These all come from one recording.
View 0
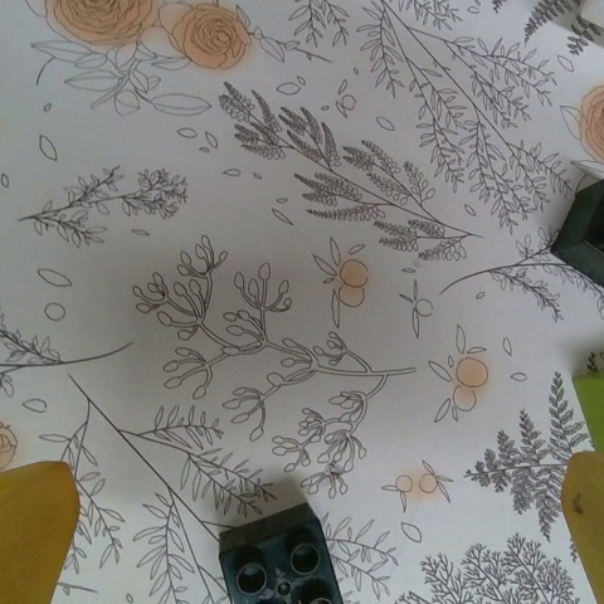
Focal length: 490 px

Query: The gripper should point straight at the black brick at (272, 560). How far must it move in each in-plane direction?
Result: Relative to where the gripper currently aims, the black brick at (272, 560) lies 0.013 meters left and 0.060 meters down.
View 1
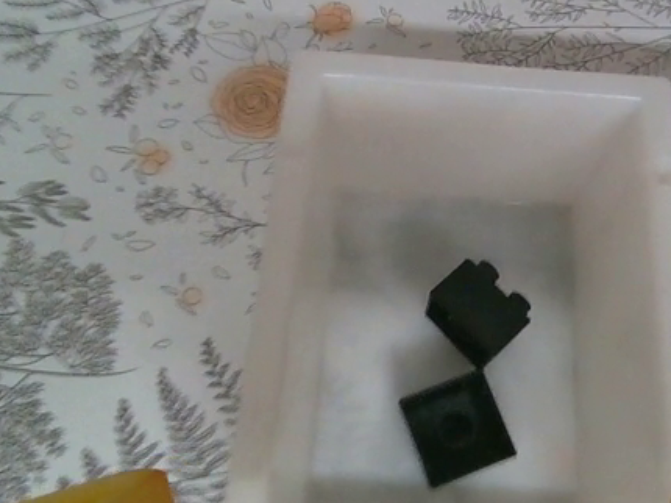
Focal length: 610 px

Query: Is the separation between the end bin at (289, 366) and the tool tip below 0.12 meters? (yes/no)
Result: Yes
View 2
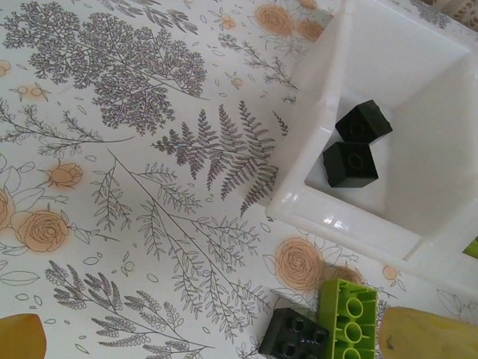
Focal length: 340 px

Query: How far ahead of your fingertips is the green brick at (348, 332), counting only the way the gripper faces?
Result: The along-axis distance from the fingertips to the green brick at (348, 332) works out to 0.096 meters.
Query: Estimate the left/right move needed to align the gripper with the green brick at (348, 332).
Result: The lateral move that lines the hand up with the green brick at (348, 332) is 0.095 meters right.
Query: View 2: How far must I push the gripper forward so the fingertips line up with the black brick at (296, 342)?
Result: Only counting the approach direction, the black brick at (296, 342) is forward of the fingertip plane by 0.080 meters.
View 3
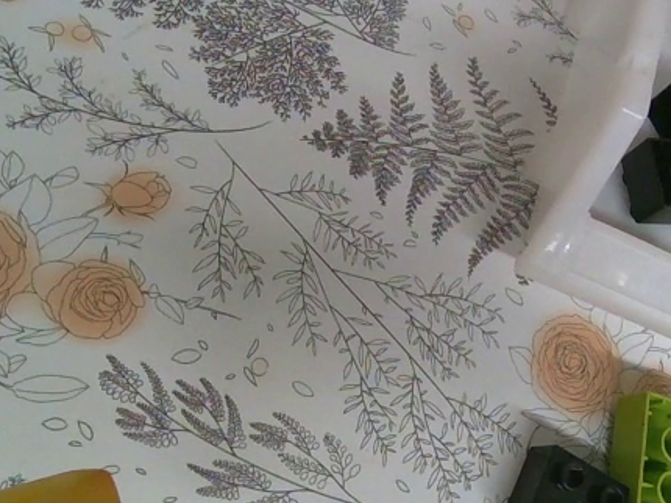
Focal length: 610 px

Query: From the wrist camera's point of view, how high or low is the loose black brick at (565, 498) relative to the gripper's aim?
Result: Relative to where the jaws point in the wrist view, the loose black brick at (565, 498) is 0.085 meters down.
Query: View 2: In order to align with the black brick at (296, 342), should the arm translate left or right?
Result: Compared with the jaws, the black brick at (296, 342) is off to the right.
